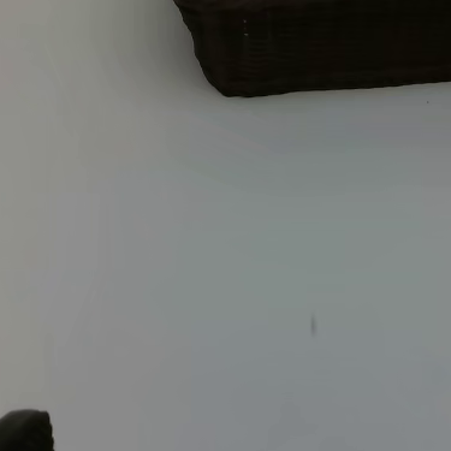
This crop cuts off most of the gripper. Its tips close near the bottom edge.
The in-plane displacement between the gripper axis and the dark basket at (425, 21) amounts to 96 millimeters to the right and 29 millimeters up.
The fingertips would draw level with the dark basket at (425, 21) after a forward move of 392 millimeters.
